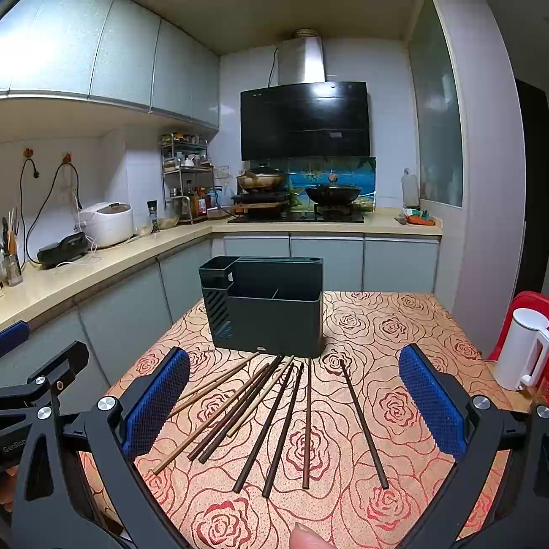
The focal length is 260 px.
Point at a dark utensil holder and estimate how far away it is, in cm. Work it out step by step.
Position in the image: (259, 302)
Edge pixels: (260, 349), (262, 257)
Apparent size = sqrt((262 - 260)^2 + (349 - 257)^2) = 92 px
Physical size: about 16.6 cm
Depth = focal length * physical size / apparent size = 260 * 16.6 / 92 = 46.9 cm
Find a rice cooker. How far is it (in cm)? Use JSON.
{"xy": [107, 224], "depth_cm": 96.4}
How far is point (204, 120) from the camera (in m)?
1.481
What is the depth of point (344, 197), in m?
1.363
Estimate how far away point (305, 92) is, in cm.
137.8
